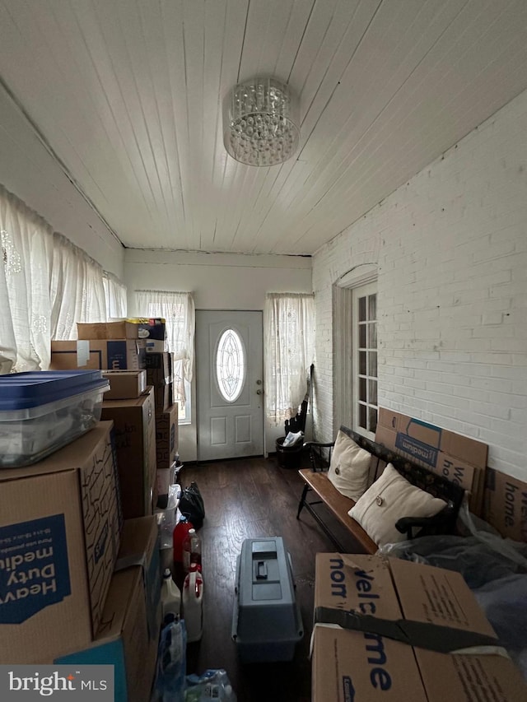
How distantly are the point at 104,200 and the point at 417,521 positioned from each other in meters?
3.14

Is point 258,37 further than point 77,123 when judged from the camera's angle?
No

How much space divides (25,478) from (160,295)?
3163 mm

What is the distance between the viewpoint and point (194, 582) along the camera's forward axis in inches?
61.1

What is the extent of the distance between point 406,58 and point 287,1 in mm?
544

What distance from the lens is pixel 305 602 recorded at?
5.56 feet

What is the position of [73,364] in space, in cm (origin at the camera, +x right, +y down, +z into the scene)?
(-106, 7, 157)

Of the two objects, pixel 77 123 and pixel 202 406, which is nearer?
pixel 77 123

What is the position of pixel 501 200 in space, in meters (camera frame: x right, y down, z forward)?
(1.25, -0.79, 1.47)

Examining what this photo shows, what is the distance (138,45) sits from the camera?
1092mm

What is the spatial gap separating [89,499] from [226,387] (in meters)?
3.13

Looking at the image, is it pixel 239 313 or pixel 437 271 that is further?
pixel 239 313

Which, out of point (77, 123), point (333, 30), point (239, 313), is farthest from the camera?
point (239, 313)

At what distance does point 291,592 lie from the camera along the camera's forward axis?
1.46 meters

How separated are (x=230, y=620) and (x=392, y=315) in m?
2.35

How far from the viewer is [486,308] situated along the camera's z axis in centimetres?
157

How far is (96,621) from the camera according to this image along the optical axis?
0.72m

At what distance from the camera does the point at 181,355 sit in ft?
11.7

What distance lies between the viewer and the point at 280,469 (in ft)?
11.8

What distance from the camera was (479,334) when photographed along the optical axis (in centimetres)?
161

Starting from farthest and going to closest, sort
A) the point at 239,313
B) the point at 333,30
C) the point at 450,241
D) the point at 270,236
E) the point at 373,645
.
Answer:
the point at 239,313, the point at 270,236, the point at 450,241, the point at 333,30, the point at 373,645

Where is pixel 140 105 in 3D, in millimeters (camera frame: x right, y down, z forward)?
(-606, -1209, 1383)

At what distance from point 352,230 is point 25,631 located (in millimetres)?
3298
